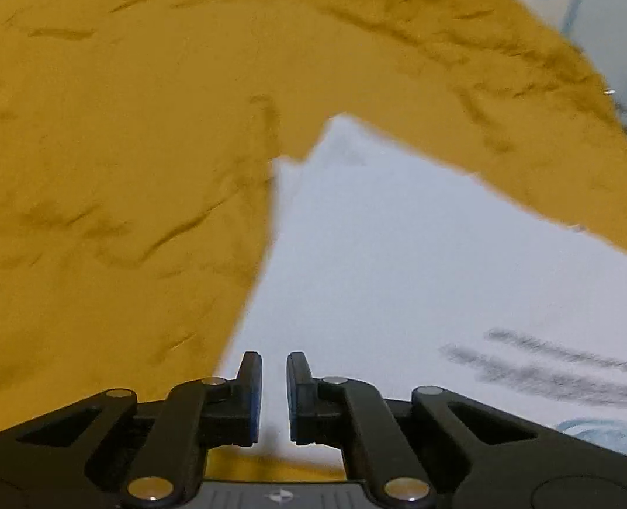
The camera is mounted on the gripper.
Question: What is the depth value of the yellow sheet at (44, 149)?
Options: 16.4 centimeters | 27.5 centimeters
Answer: 27.5 centimeters

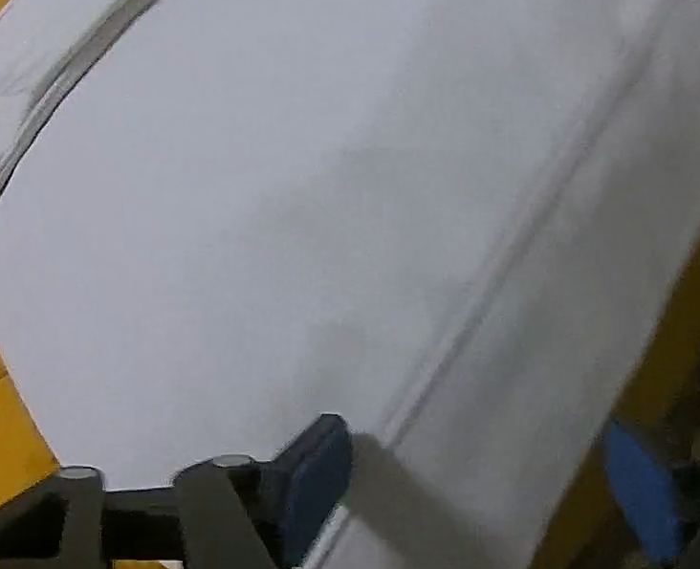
Question: What is the depth value of pixel (248, 562)?
Options: 7.7 centimeters | 3.2 centimeters | 5.0 centimeters | 2.1 centimeters
Answer: 7.7 centimeters

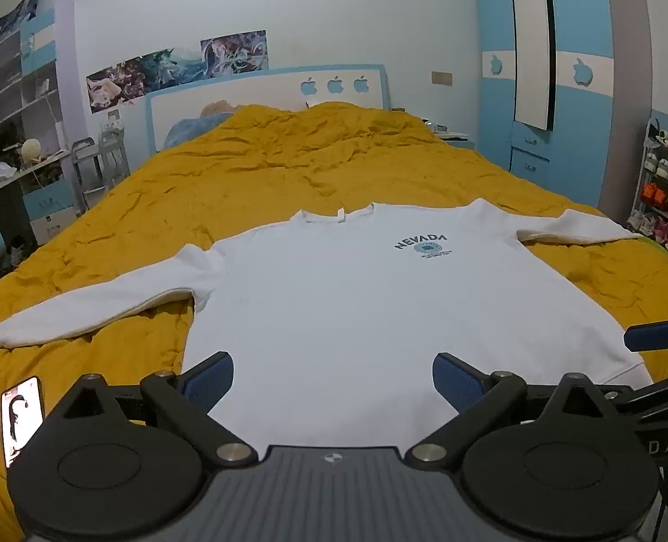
Question: What is the depth value of pixel (235, 57)?
Options: 174.5 centimeters | 370.9 centimeters
Answer: 174.5 centimeters

